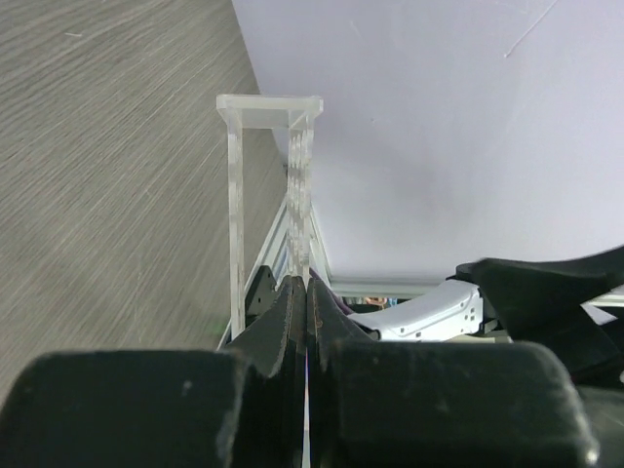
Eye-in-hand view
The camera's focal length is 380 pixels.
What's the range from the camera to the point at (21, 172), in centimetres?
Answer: 20.9 centimetres
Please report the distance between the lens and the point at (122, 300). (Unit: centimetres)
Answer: 27.7 centimetres
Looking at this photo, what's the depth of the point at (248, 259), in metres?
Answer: 0.464 metres
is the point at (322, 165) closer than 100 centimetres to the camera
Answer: yes
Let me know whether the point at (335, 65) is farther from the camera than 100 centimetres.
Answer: no
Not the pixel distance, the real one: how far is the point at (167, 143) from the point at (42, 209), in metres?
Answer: 0.127 metres
